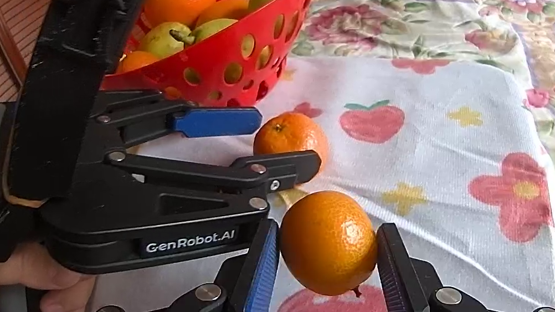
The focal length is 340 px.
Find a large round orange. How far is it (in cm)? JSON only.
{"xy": [328, 237], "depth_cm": 10.5}
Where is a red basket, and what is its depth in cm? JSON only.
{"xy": [214, 72], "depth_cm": 21.3}
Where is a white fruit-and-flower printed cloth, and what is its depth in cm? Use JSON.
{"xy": [466, 129], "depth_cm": 22.9}
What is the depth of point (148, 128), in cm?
16.8
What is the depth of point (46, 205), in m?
0.08
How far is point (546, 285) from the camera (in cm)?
13.2
